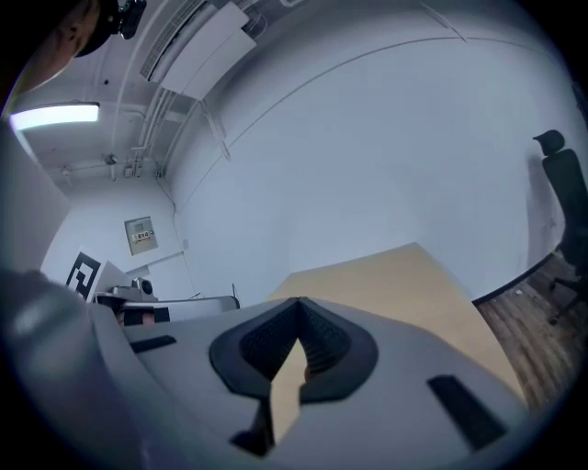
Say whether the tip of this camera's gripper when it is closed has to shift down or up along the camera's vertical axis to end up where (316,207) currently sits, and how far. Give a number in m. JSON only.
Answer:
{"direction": "up", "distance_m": 0.241}

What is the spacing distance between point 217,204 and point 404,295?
173.3 cm

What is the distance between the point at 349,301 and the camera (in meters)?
0.54

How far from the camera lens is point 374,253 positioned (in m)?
0.87

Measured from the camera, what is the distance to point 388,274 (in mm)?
587

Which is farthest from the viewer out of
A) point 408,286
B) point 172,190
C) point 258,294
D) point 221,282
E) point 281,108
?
point 172,190

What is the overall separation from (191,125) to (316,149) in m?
2.00

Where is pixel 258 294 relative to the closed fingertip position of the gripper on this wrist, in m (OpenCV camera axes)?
(-0.401, 0.629, 1.338)

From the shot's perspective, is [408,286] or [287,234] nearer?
[408,286]

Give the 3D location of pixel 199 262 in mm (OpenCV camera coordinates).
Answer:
(-1472, 448, 1871)

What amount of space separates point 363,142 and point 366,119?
6.51 inches

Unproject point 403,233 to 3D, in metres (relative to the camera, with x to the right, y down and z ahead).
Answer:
(0.696, 0.003, 0.758)

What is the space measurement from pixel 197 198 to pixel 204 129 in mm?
903

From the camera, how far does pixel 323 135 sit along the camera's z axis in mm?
836

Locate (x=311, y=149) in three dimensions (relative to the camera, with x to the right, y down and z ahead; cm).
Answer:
(11.8, -59.8, 89.4)

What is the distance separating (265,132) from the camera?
1.01 m

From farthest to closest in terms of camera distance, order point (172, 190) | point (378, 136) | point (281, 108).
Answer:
1. point (172, 190)
2. point (281, 108)
3. point (378, 136)

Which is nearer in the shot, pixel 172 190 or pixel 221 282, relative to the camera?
pixel 221 282

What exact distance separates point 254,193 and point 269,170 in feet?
0.80

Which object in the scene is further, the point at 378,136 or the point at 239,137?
the point at 239,137

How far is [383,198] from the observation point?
0.78 metres

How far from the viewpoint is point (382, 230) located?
818 mm

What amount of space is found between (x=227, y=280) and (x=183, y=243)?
121.3 centimetres

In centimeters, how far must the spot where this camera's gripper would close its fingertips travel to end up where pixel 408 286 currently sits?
57.8

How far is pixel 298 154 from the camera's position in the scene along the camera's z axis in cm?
94.5

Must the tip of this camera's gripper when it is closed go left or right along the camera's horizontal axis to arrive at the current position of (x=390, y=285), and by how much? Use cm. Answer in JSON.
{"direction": "right", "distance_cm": 40.8}

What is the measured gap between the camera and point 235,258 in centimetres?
147.3
